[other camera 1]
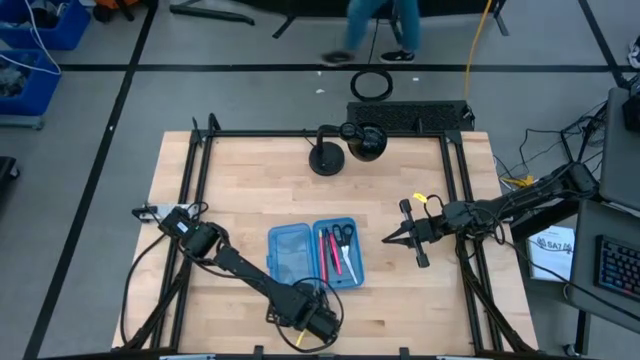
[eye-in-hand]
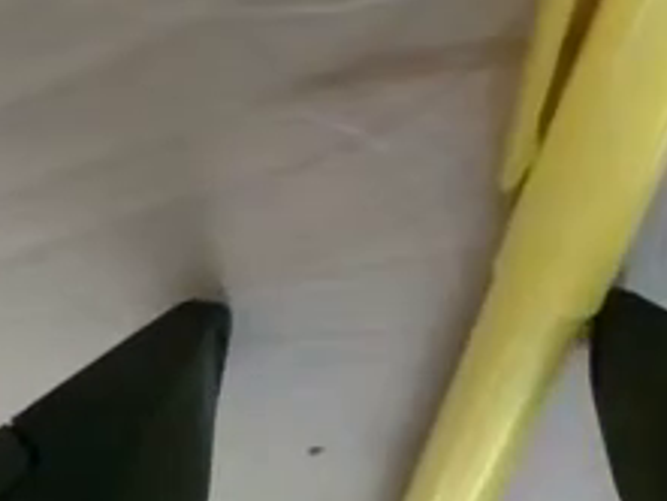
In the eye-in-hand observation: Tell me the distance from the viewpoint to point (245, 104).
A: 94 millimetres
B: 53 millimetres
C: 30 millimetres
A

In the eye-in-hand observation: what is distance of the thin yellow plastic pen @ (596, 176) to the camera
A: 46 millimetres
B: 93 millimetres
B

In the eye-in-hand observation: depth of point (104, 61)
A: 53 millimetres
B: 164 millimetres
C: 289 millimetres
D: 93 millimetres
D

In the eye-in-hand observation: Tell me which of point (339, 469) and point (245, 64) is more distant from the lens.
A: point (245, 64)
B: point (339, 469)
B

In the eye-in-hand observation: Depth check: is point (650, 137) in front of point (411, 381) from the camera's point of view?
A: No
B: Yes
B

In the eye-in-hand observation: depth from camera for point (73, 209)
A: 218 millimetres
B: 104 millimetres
B

